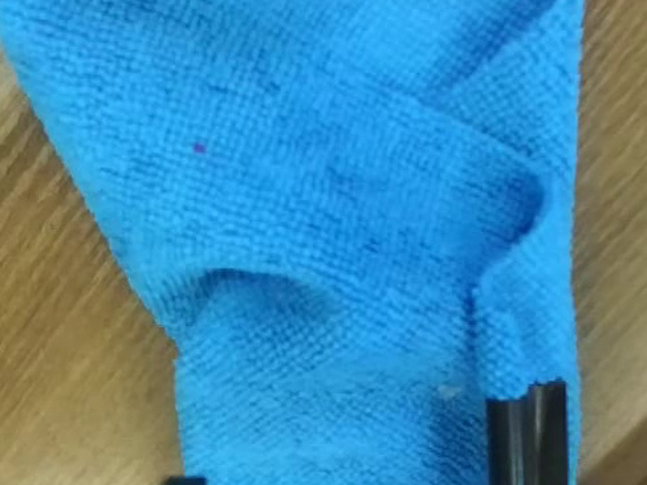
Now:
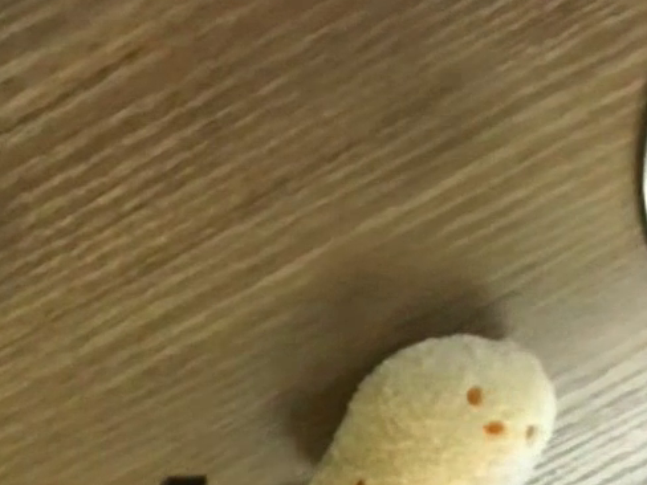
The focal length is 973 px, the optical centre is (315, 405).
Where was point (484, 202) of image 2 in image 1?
out of view
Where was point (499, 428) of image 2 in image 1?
out of view
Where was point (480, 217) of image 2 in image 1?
out of view
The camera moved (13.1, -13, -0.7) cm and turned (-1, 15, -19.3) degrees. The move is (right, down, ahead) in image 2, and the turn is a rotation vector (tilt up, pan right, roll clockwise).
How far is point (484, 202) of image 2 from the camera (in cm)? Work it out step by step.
Same point in image 1: out of view, so can't triangulate
Depth by eye ~ 19.5 cm
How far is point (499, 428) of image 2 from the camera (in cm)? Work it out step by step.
Same point in image 1: out of view, so can't triangulate
Depth by eye ~ 18.1 cm
